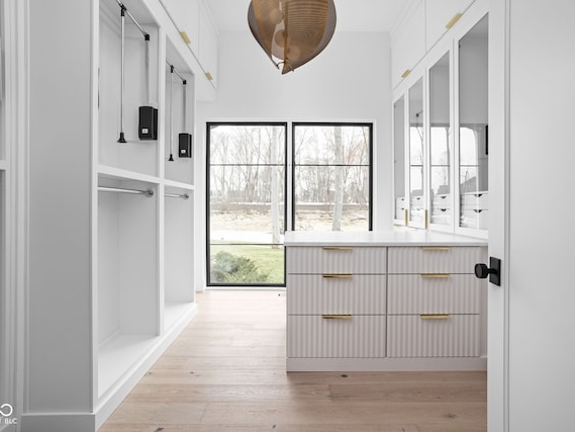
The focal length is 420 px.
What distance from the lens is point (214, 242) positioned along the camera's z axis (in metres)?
4.76

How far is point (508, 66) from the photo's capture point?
1.00 metres

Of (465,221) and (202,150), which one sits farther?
(202,150)

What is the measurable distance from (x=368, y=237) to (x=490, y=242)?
5.46 feet

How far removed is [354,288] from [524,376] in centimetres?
151

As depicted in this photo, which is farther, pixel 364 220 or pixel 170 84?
pixel 364 220

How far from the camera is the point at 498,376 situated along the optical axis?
1063 mm

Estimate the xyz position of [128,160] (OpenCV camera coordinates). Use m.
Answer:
(-1.04, -0.36, 2.77)

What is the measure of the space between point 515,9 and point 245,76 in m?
3.88

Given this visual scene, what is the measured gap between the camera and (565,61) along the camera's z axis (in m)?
0.79

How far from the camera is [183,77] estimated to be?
3657 millimetres

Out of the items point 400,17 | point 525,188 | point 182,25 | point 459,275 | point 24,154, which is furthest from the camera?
point 400,17

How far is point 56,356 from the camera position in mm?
1791

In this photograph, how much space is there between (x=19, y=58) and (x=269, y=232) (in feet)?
10.8

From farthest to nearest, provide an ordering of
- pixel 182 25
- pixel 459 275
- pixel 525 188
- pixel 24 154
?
1. pixel 182 25
2. pixel 459 275
3. pixel 24 154
4. pixel 525 188

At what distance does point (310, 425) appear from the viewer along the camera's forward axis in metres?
1.84

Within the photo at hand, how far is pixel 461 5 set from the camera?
2.73m

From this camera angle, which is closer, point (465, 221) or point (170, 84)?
point (465, 221)

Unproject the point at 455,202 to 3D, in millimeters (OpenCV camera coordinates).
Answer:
(1176, -92, 2931)

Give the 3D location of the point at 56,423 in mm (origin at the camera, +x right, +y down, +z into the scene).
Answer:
(-968, 867, 1776)

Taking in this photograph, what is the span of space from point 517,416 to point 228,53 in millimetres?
4389

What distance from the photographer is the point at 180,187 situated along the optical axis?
3.38 m

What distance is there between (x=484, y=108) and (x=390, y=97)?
7.25 feet
